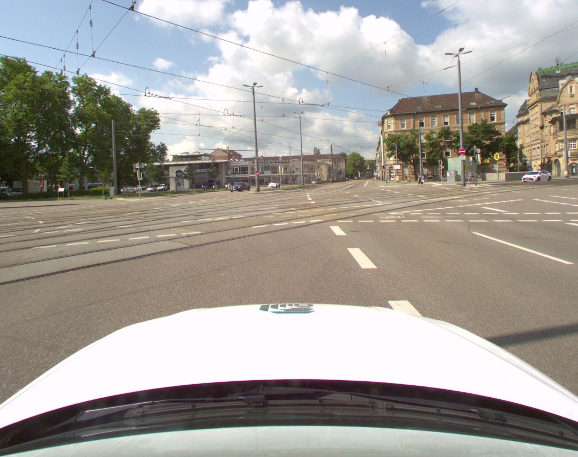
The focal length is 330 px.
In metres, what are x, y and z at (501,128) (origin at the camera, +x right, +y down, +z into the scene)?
(45.48, -21.19, 69.17)

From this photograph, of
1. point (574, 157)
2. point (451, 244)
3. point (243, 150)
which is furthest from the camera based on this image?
point (574, 157)

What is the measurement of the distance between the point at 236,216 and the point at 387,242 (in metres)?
7.58

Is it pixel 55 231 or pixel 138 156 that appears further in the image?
pixel 138 156

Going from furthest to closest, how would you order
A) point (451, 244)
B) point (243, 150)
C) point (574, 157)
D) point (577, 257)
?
point (574, 157) > point (243, 150) > point (451, 244) > point (577, 257)

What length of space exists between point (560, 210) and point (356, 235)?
9697 mm

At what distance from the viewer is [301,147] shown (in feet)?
205

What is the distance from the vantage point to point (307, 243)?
7511mm

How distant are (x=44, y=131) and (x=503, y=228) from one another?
52.9 m

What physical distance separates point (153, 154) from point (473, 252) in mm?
65075

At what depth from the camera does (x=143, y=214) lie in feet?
54.3

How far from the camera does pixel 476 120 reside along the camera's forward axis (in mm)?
70334

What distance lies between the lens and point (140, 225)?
11913mm

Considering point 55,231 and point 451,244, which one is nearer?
point 451,244

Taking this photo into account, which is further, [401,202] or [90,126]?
[90,126]

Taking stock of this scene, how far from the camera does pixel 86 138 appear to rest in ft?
176

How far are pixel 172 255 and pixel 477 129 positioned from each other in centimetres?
6960

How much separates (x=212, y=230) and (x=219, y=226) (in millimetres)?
498

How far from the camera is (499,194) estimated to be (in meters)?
20.5

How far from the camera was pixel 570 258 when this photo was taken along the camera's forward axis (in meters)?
6.03

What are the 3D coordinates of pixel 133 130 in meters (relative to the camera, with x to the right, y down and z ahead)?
(-30.21, -18.76, 61.42)

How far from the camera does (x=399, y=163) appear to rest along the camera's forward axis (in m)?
75.1

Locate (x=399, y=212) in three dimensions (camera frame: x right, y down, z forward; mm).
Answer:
(4293, -665, 13052)
